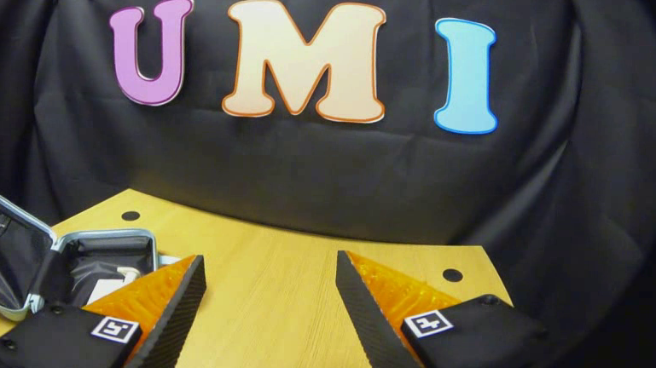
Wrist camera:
Tell me by how much the surface at [432, 92] is farther from the camera than the surface at [415, 298]. In inches, please. Something like 18.0 in.
Distance of the surface at [396, 83] from the lens (inches)? I'd say 22.1 in.
Any idea how far the surface at [415, 298] is from the surface at [432, 92] (inches)? Approximately 22.7 in.
Okay, the surface at [120, 221] versus the surface at [83, 315]: which one's closer to the camera? Closer: the surface at [83, 315]
How far does the surface at [272, 113] lie from the point of view of this shot (inches)? It's roughly 22.9 in from the lens.
how far away is the surface at [393, 174] from the camera in this shot
In inches, please. The depth is 25.0 in.
